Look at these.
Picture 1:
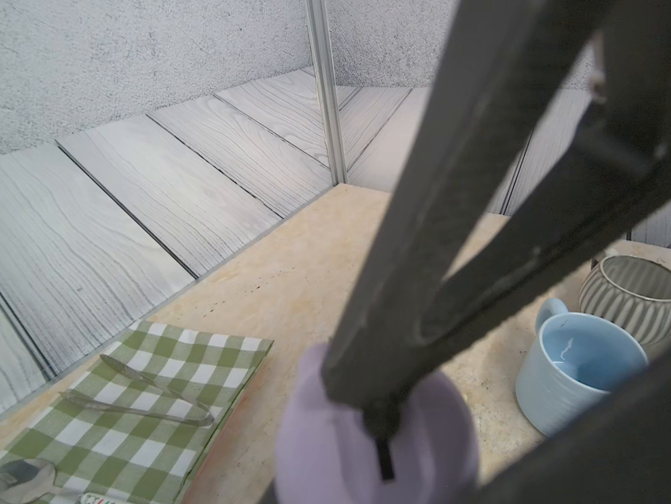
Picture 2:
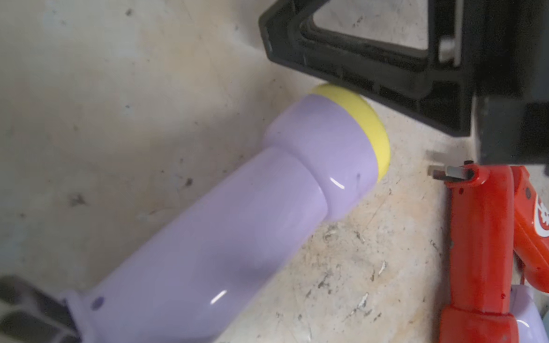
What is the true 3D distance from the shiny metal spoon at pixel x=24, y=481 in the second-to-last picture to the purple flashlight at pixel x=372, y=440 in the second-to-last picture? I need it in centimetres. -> 44.1 centimeters
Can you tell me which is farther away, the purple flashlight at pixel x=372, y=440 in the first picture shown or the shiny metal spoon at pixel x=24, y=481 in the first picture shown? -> The shiny metal spoon
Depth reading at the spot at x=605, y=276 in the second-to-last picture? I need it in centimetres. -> 35.6 centimeters
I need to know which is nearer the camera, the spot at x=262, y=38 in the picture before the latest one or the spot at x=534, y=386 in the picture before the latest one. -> The spot at x=534, y=386 in the picture before the latest one
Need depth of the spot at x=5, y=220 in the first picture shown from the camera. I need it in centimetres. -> 41.5 centimeters
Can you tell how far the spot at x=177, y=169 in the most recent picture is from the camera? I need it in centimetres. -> 12.1 centimeters
